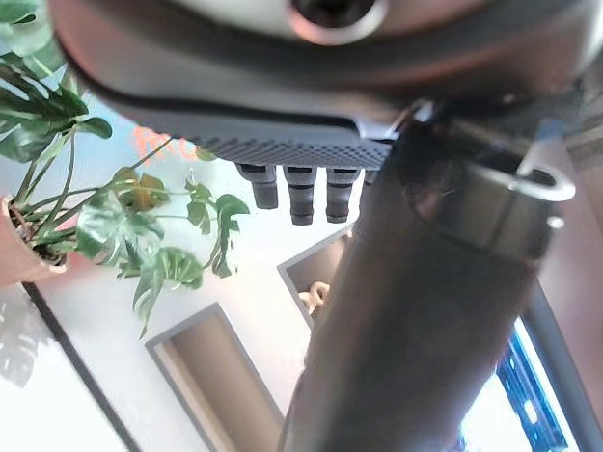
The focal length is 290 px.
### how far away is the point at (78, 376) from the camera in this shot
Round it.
Looks like 1.16 metres.

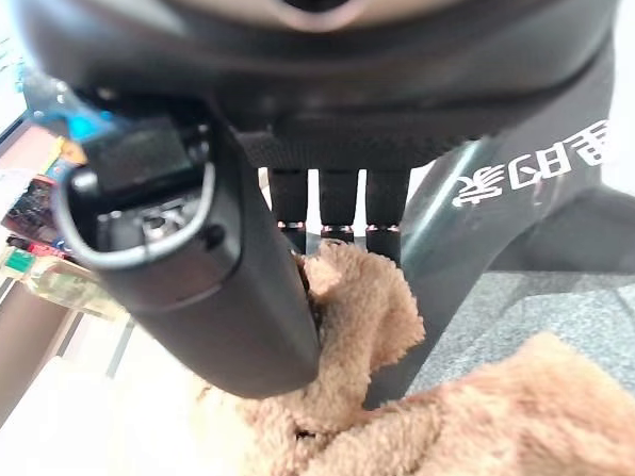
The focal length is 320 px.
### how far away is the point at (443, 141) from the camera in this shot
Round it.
Looks like 0.07 metres.

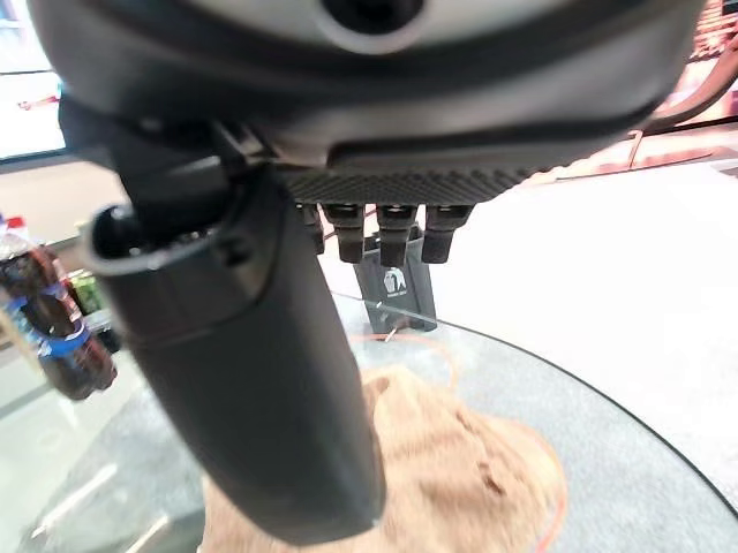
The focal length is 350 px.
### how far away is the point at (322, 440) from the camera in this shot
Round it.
Looks like 0.08 metres.

